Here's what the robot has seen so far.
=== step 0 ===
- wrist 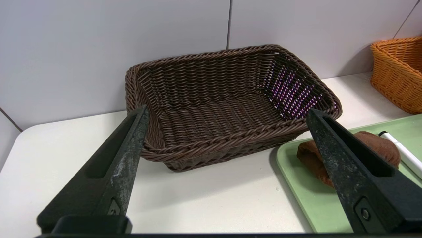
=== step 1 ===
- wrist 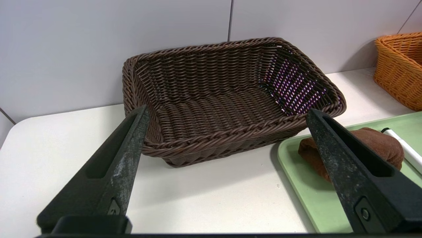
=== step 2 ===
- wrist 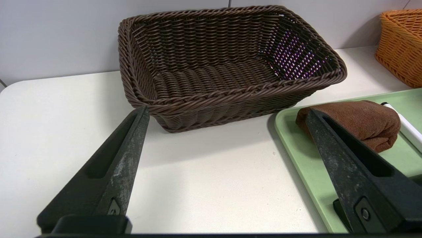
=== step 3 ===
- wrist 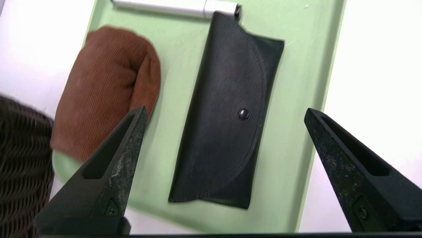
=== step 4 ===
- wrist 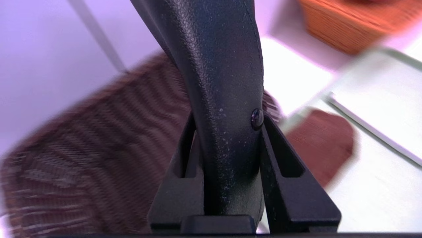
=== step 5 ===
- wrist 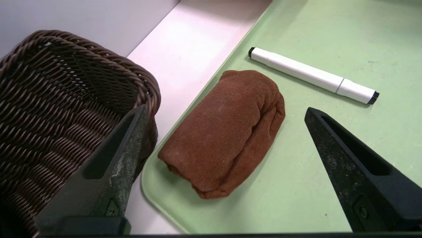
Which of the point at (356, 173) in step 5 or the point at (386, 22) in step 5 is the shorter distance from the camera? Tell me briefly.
The point at (356, 173) in step 5 is closest.
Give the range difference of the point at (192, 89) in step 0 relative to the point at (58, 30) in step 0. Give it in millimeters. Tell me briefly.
I'd say 109 mm.
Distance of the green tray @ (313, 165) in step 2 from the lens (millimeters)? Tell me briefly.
Its depth is about 301 mm.
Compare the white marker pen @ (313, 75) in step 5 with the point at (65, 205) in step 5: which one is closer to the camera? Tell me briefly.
The point at (65, 205) in step 5, it seems.
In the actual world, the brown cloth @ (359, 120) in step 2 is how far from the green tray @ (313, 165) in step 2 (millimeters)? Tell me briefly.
Approximately 85 mm.
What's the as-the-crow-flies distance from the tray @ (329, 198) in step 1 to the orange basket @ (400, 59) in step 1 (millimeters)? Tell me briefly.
Somewhere around 319 mm.
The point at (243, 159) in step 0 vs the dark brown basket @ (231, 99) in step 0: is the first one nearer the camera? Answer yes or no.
yes
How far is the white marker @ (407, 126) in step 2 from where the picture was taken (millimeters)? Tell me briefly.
About 339 mm.
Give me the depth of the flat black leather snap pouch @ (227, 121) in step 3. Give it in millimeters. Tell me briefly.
Approximately 178 mm.
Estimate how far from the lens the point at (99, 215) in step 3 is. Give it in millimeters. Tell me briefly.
Depth: 65 mm.
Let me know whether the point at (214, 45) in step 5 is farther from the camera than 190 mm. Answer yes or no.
yes
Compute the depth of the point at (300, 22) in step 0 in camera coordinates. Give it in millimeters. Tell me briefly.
Somewhere near 392 mm.
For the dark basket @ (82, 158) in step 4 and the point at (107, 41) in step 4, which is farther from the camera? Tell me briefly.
The dark basket @ (82, 158) in step 4 is farther.
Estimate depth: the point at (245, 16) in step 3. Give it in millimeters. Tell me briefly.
Estimated at 220 mm.
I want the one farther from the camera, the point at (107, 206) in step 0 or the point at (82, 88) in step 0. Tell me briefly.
The point at (82, 88) in step 0.
